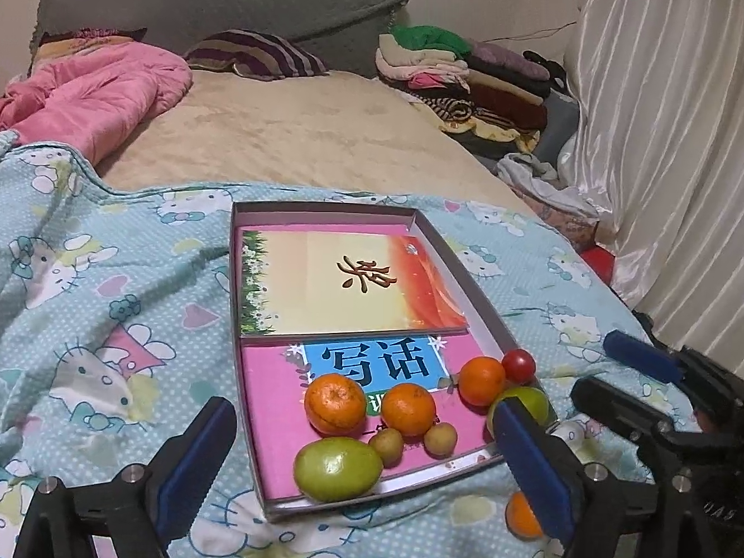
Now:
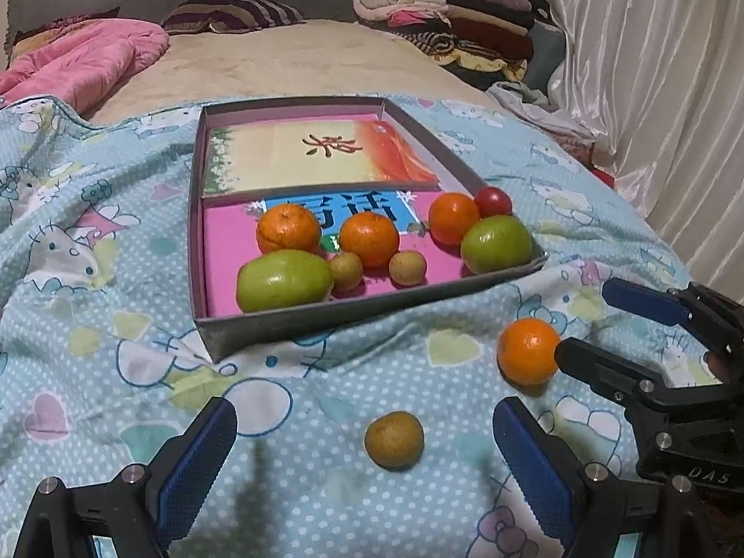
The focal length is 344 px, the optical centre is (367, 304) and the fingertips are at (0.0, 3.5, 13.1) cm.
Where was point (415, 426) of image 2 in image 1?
out of view
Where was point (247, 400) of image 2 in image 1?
out of view
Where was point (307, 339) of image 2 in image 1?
[356, 512]
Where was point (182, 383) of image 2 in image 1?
[254, 557]
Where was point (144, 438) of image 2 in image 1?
out of view
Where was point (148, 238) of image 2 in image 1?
[188, 382]
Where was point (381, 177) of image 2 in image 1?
[415, 323]
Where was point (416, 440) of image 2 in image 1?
out of view
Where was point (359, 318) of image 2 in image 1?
[401, 495]
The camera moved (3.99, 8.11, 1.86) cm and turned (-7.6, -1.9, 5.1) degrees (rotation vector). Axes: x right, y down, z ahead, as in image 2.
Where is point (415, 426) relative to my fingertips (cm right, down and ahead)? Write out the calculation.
Match in image 1: out of view, so can't triangulate
Depth by eye ≈ 14.9 cm
Right of the camera ≈ 2.2 cm
Down from the camera ≈ 5.5 cm
Offset = (right, down, depth) − fingertips = (2.2, 5.5, 14.9) − (0.0, 3.5, 13.1) = (2.2, 2.0, 1.8) cm
Between the fingers? no
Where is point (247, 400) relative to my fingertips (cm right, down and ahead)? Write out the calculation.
Match in image 1: out of view, so can't triangulate
Depth by eye ≈ 14.1 cm
Right of the camera ≈ -5.3 cm
Down from the camera ≈ 4.2 cm
Offset = (right, down, depth) − fingertips = (-5.3, 4.2, 14.1) − (0.0, 3.5, 13.1) = (-5.3, 0.7, 1.0) cm
Between the fingers? no
